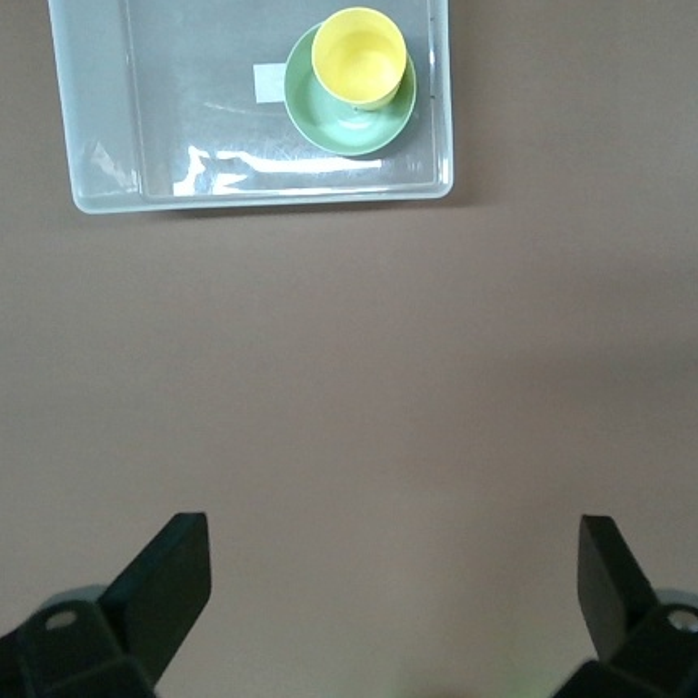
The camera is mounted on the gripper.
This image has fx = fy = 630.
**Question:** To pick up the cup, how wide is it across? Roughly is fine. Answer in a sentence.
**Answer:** A gripper closing on the cup needs an opening of about 8 centimetres.

